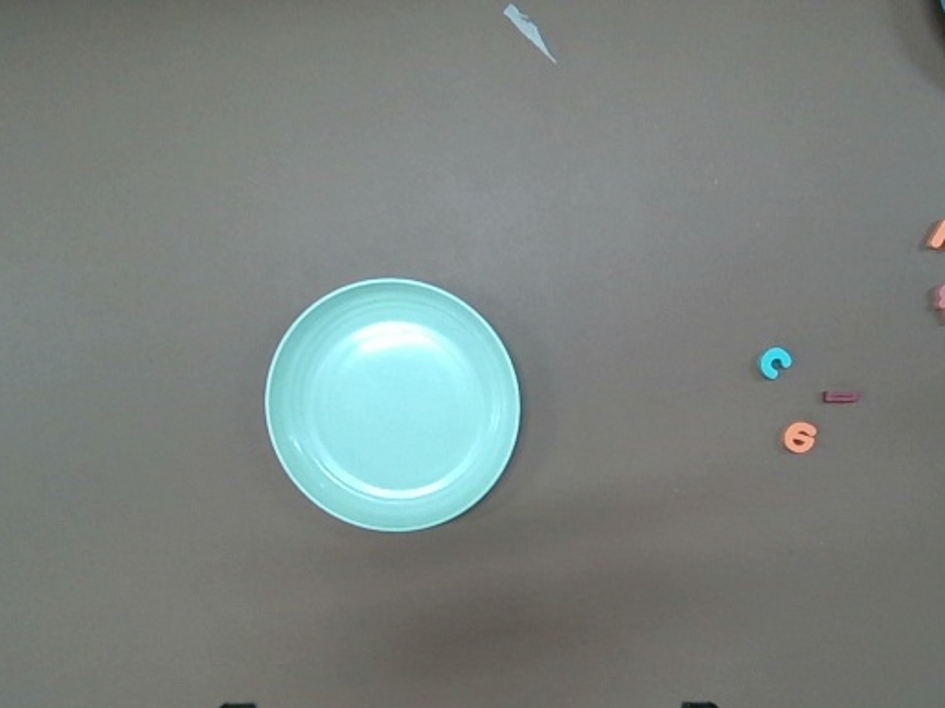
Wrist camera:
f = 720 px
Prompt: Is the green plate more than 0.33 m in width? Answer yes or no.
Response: no

